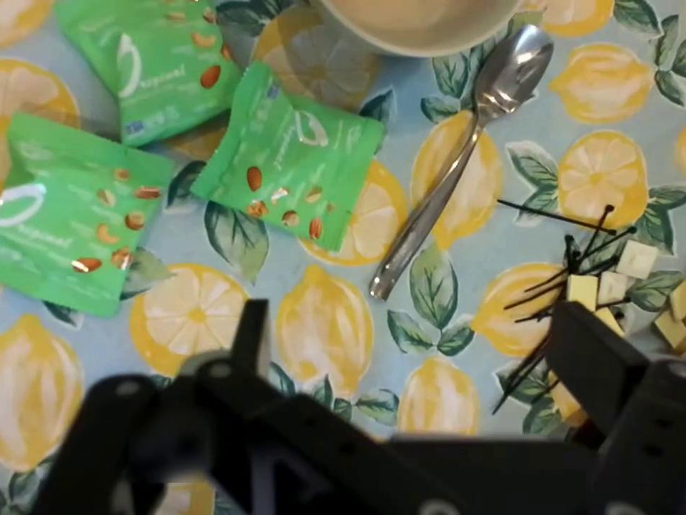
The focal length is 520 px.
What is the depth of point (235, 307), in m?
0.337
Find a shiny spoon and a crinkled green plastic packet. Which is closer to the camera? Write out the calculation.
Shiny spoon: pixel (513, 70), depth ≈ 33.2 cm
Crinkled green plastic packet: pixel (148, 41), depth ≈ 28.9 cm
Depths: 28.9 < 33.2
Closer to the camera: crinkled green plastic packet
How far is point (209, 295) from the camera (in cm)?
33.2
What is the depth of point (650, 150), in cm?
39.1
